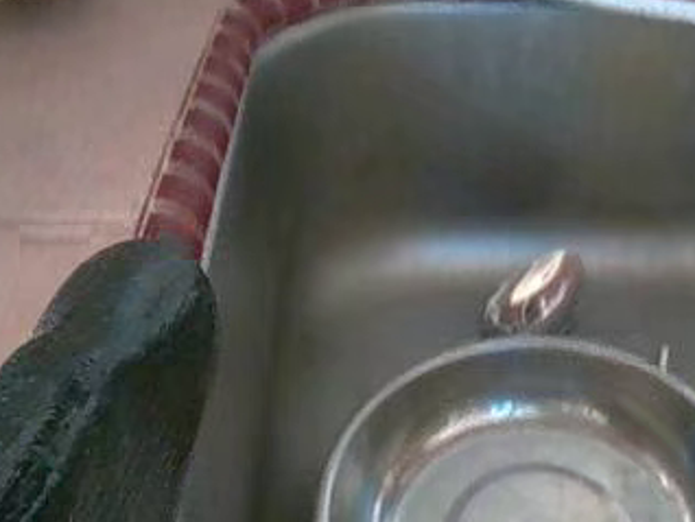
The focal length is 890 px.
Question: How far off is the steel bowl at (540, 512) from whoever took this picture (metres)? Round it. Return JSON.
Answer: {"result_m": 0.35}

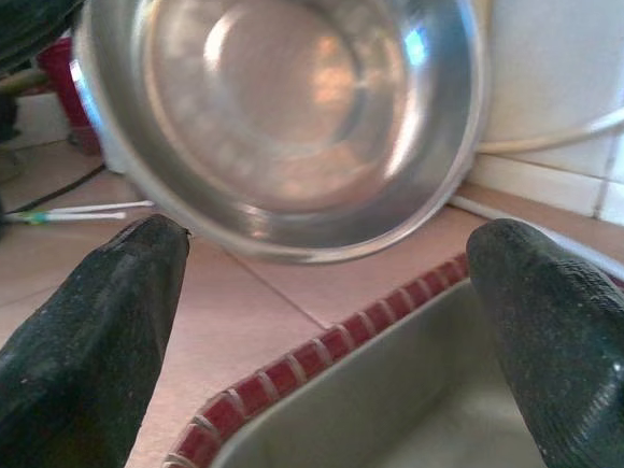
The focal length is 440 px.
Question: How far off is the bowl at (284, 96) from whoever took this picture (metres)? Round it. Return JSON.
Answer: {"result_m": 0.19}

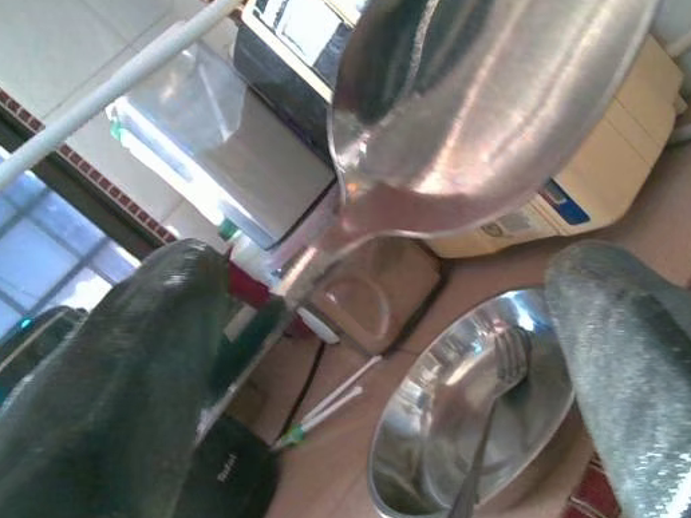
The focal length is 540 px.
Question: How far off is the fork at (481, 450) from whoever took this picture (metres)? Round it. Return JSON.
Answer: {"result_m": 0.30}

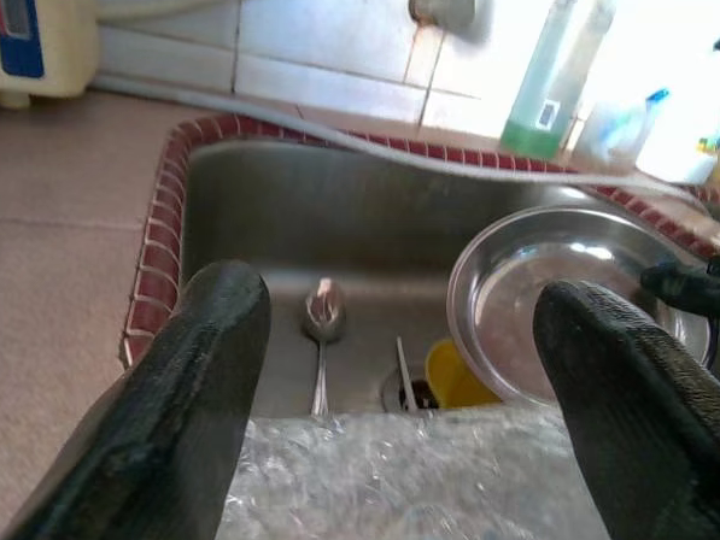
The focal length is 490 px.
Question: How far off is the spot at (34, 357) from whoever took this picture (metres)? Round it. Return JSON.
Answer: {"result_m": 0.15}

